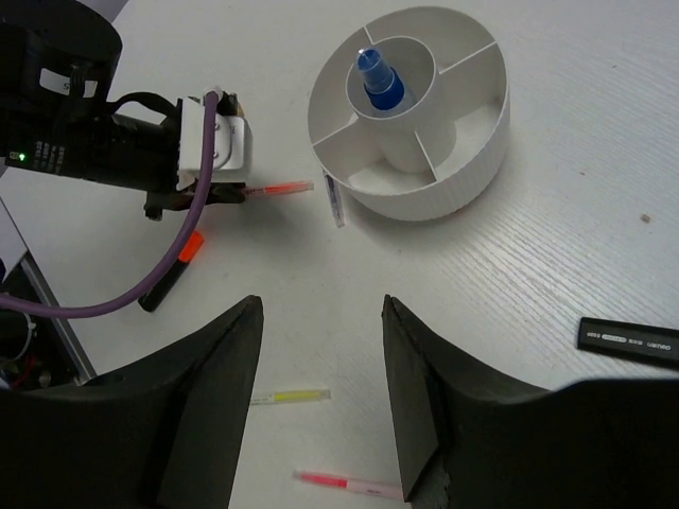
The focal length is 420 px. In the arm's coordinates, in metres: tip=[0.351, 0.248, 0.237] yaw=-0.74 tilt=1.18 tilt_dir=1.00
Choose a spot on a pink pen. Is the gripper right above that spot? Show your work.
Pink pen: at (352, 485)
Where the gripper would land: (434, 344)
Gap right in the image ≈ -0.074 m
Gap up in the image ≈ -0.115 m
Image right, in the arm's axes = (cos(yaw), sin(yaw)) = (cos(-0.74), sin(-0.74)) = (0.738, -0.674)
Image up, in the arm's axes = (-sin(yaw), cos(yaw)) = (0.674, 0.738)
Move = gap right × image right + gap up × image up = -0.074 × (0.738, -0.674) + (-0.115) × (0.674, 0.738) = (-0.132, -0.035) m
Goal = tip + move = (0.351, 0.248) + (-0.132, -0.035) = (0.219, 0.213) m
Length of the move = √((-0.132)² + (-0.035)²) = 0.137 m
Lined up (within 0.02 m)? 0.137 ≥ 0.02, so no
